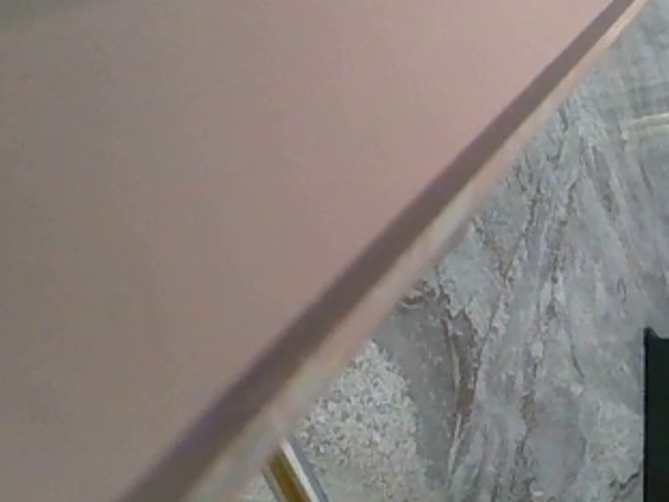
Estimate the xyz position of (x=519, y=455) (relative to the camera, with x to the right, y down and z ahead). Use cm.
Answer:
(6.0, 6.6, 26.3)

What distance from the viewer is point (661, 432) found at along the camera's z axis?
38.6 cm

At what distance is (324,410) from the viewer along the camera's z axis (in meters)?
0.180

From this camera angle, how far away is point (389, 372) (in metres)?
0.204

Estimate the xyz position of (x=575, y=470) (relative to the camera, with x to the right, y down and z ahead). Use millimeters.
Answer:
(92, 84, 307)

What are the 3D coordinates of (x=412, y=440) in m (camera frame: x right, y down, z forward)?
(0.020, 0.048, 0.209)

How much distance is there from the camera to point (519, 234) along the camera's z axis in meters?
0.284

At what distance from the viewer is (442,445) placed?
22.2 cm

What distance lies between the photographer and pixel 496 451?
249mm

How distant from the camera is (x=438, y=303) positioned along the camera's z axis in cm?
22.9

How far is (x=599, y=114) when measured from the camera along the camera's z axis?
0.382 meters

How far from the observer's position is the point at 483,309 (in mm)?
253
